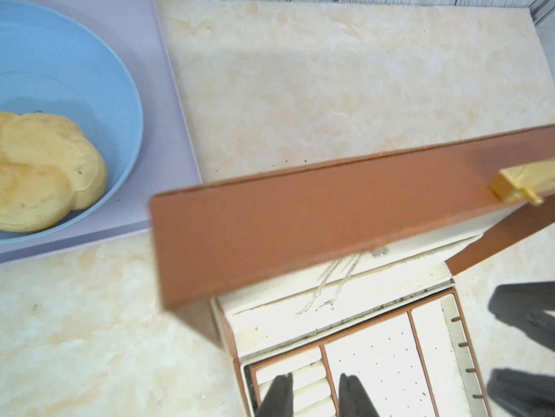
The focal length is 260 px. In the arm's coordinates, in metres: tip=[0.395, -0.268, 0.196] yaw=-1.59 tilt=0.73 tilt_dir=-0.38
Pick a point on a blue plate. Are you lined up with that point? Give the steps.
Blue plate: at (15, 59)
Going straight down, the gripper lands at: (263, 334)
Offset right in the image ≈ -0.214 m
Offset up in the image ≈ 0.214 m
Image right, in the arm's axes = (cos(yaw), sin(yaw)) = (cos(-1.59), sin(-1.59)) = (-0.019, -1.000)
Image up, in the arm's axes = (-sin(yaw), cos(yaw)) = (1.000, -0.019)
Move = offset right × image right + offset up × image up = -0.214 × (-0.019, -1.000) + 0.214 × (1.000, -0.019) = (0.218, 0.210) m
Goal = tip + move = (0.395, -0.268) + (0.218, 0.210) = (0.613, -0.058) m
Distance to move = √(0.218² + 0.210²) = 0.303 m
Lined up (within 0.02 m)? 0.303 ≥ 0.02, so no
